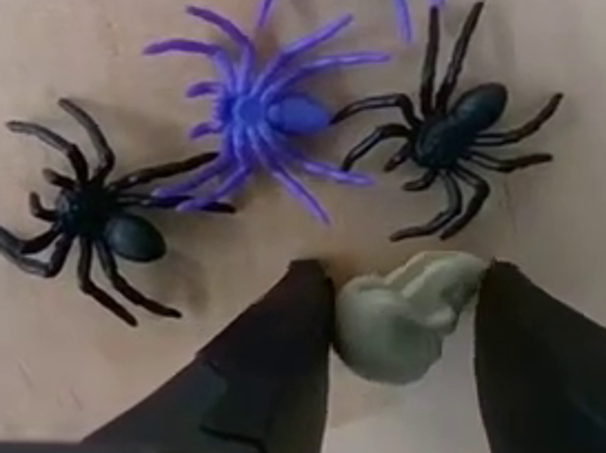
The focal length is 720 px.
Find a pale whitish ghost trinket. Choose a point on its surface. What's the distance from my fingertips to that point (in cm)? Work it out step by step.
Where the fingertips would meet: pixel (406, 302), depth: about 11.0 cm
Pale whitish ghost trinket: pixel (396, 307), depth: about 9.6 cm
Ahead = object depth - fingertip depth = 9.6 - 11.0 = -1.4 cm
Right of the fingertips: about -0.3 cm
Down from the fingertips: about -0.2 cm
Distance = sqrt(ahead^2 + right^2 + down^2) = sqrt((-1.4)^2 + (-0.3)^2 + (-0.2)^2) = 1.4 cm
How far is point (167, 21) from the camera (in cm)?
9.2
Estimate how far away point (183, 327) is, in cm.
10.2
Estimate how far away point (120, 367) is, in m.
0.102
